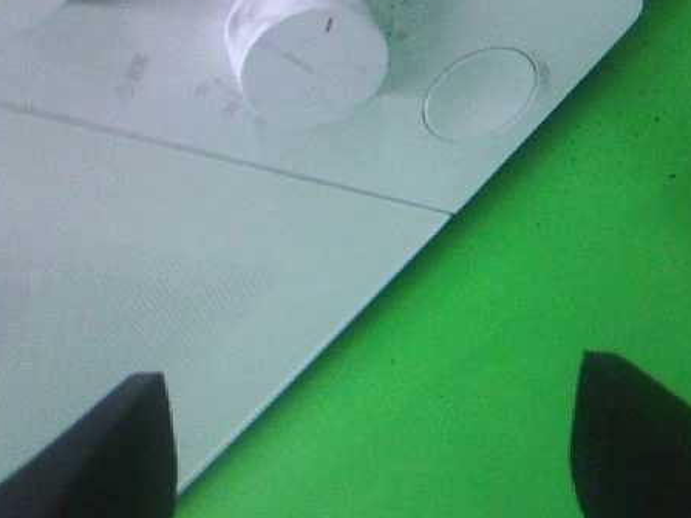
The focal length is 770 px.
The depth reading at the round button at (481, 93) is 22.2 cm.
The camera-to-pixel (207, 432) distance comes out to 35.0 cm.
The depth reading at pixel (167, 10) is 17.8 cm.
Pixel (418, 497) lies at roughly 26.4 cm from the camera.
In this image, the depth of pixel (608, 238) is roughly 23.0 cm.
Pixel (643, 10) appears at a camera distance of 23.7 cm.
